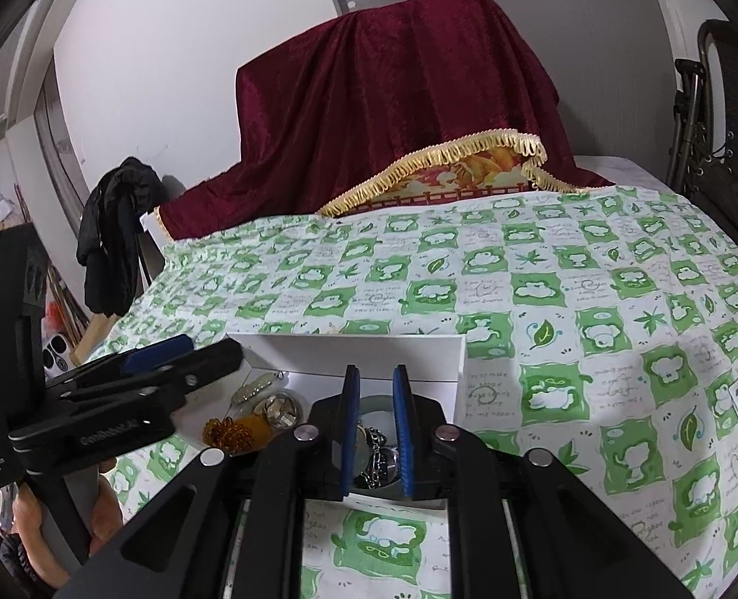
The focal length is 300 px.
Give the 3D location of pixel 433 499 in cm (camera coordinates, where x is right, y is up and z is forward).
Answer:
(1.6, -5.1, 6.3)

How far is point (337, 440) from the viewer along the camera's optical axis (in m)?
0.079

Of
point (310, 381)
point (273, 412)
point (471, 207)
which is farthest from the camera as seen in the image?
point (471, 207)

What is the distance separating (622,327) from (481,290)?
0.125m

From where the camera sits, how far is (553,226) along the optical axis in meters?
0.281

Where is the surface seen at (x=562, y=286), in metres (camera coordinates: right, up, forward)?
(0.162, 0.011, 0.215)

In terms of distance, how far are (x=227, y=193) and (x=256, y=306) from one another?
24.4cm

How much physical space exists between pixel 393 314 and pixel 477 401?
10.7cm

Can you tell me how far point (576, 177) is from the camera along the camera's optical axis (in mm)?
339

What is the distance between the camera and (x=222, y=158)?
772 mm

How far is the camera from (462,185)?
401mm

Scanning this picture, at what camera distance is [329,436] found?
0.081m

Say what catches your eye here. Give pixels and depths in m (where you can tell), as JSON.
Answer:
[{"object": "silver chain", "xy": [377, 453]}, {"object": "box", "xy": [353, 353], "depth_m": 0.194}]

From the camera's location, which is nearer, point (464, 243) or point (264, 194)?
point (464, 243)

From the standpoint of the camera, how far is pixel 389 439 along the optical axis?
0.544ft

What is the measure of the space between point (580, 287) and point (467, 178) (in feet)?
0.815

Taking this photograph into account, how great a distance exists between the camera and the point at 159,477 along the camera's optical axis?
0.171 meters

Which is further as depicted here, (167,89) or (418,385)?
(167,89)
